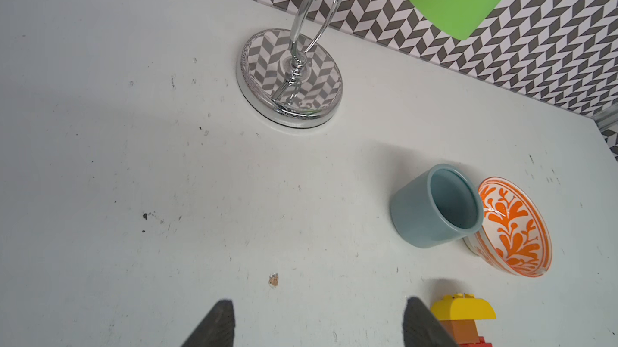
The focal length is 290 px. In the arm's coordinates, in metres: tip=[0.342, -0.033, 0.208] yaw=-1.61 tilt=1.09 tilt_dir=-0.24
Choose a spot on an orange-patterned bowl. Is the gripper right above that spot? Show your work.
Orange-patterned bowl: at (510, 241)
Going straight down, the gripper lands at: (223, 331)
Offset right in the image ≈ 0.356 m
Offset up in the image ≈ 0.099 m
Image right, in the arm's axes = (cos(yaw), sin(yaw)) = (cos(-1.61), sin(-1.61)) = (-0.039, -0.999)
Image up, in the arm's axes = (-sin(yaw), cos(yaw)) = (0.999, -0.039)
Move = offset right · image right + offset up · image up = 0.356 · (-0.039, -0.999) + 0.099 · (0.999, -0.039) = (0.085, -0.360) m
Target = tip + move = (0.342, -0.033) + (0.085, -0.360) = (0.427, -0.393) m
Distance to move = √(0.085² + (-0.360)²) = 0.370 m
Lined up (within 0.02 m)? 0.370 ≥ 0.02, so no
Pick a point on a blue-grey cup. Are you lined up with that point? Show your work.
Blue-grey cup: at (421, 211)
Going straight down, the gripper lands at: (223, 331)
Offset right in the image ≈ 0.186 m
Offset up in the image ≈ 0.103 m
Image right, in the arm's axes = (cos(yaw), sin(yaw)) = (cos(-1.61), sin(-1.61)) = (-0.039, -0.999)
Image up, in the arm's axes = (-sin(yaw), cos(yaw)) = (0.999, -0.039)
Move = offset right · image right + offset up · image up = 0.186 · (-0.039, -0.999) + 0.103 · (0.999, -0.039) = (0.096, -0.190) m
Target = tip + move = (0.342, -0.033) + (0.096, -0.190) = (0.438, -0.223) m
Distance to move = √(0.096² + (-0.190)²) = 0.213 m
Lined up (within 0.02 m)? 0.213 ≥ 0.02, so no
